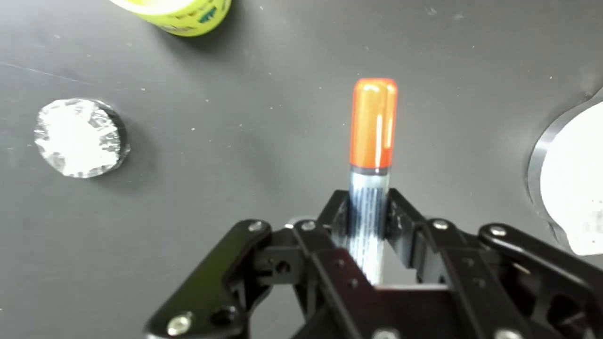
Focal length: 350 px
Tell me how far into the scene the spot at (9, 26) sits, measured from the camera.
11.7in
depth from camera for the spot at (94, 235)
13.7in
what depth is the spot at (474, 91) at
13.6in
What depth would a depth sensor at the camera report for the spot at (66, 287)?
14.1in
